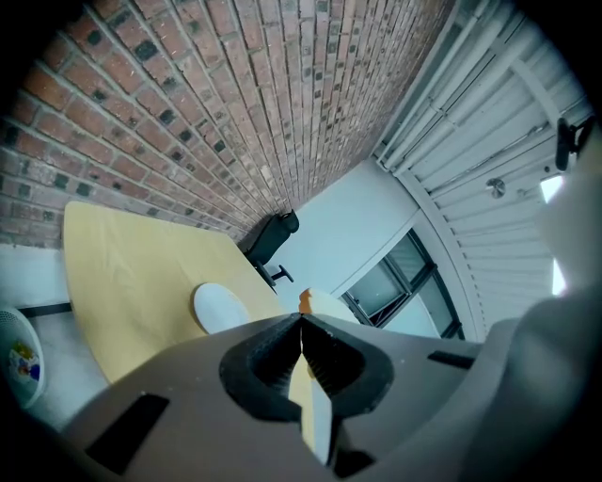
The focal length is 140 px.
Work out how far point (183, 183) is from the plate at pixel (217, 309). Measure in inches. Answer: 19 in
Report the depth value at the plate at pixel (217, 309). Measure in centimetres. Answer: 26 cm
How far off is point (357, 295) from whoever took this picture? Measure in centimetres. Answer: 204 cm
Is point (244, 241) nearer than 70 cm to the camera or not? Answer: no
